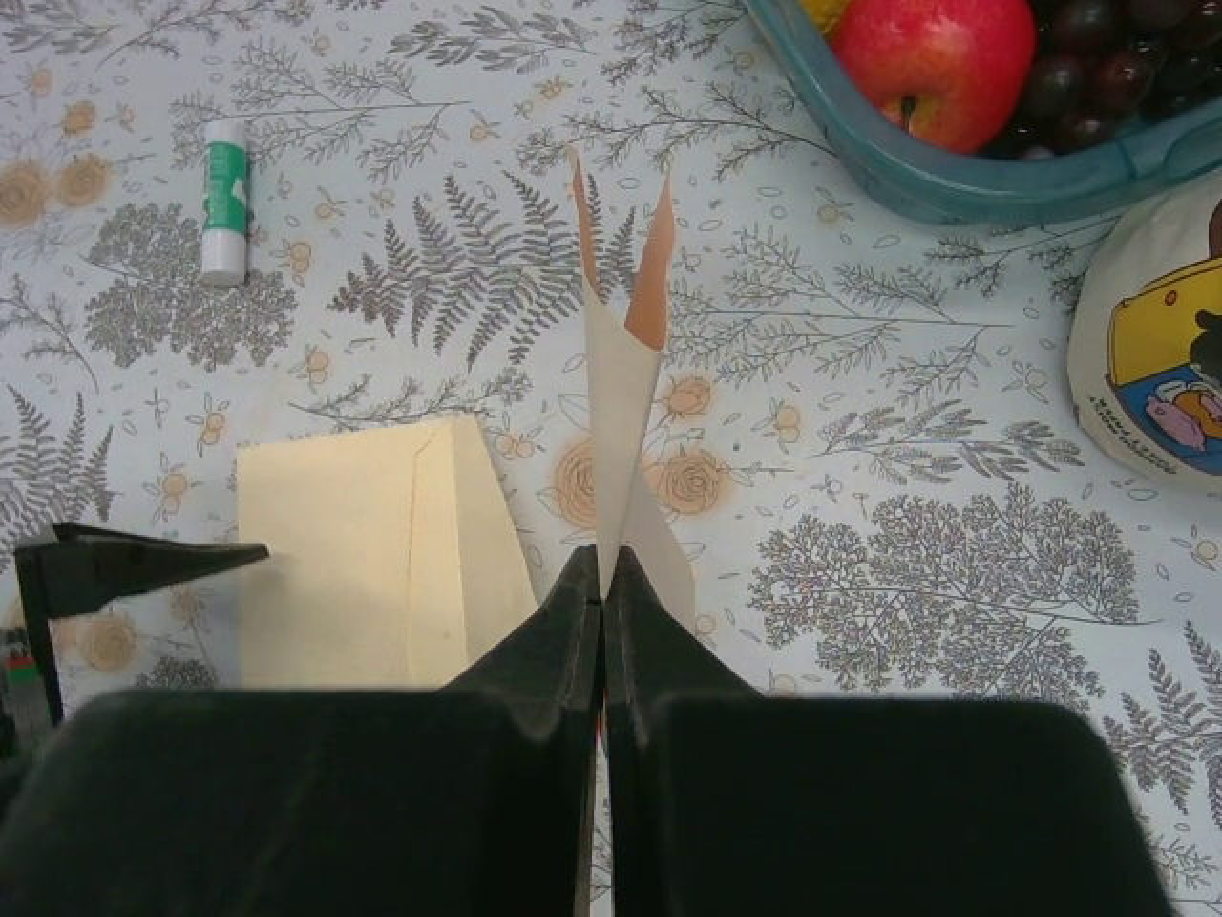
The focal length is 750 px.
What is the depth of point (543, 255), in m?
0.361
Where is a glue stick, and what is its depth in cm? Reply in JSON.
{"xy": [222, 256], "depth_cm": 36.6}
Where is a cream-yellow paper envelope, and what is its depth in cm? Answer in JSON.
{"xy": [392, 581], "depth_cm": 34.6}
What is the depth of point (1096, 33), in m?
0.267
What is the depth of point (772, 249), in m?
0.344
